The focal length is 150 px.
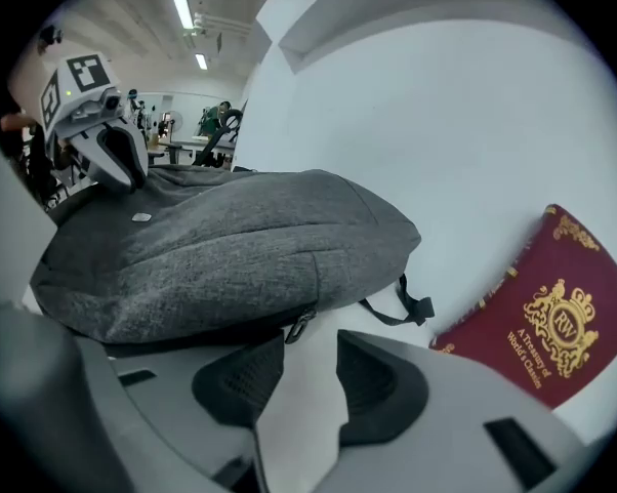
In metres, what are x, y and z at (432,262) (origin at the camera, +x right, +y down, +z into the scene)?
(0.182, 0.023, 0.192)

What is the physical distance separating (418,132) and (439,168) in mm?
78

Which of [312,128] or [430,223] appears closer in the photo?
[430,223]

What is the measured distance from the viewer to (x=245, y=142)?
0.802m

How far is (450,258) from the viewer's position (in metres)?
0.169

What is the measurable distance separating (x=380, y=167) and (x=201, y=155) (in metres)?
1.243

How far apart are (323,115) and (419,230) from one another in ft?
1.525

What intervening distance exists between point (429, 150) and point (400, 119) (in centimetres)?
9.4

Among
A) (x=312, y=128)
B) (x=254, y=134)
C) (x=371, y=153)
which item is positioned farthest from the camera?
(x=254, y=134)

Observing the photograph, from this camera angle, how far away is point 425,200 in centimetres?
19.9

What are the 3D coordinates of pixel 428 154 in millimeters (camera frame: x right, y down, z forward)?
(188, -147, 187)

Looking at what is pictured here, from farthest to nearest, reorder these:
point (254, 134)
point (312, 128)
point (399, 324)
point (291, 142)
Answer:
point (254, 134)
point (291, 142)
point (312, 128)
point (399, 324)

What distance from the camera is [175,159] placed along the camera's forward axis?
111.7 centimetres

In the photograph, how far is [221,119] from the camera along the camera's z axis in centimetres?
89.7

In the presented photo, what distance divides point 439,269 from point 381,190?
16.8 centimetres

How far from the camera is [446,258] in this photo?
17.4 cm

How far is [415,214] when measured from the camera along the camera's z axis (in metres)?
0.214

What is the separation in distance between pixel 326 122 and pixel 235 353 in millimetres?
558

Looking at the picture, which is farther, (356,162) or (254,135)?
(254,135)

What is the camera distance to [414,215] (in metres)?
0.216

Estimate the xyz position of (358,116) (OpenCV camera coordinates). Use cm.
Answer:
(11.9, -31.4, 30.2)

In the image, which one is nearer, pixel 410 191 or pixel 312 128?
pixel 410 191

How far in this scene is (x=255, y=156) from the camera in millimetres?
864
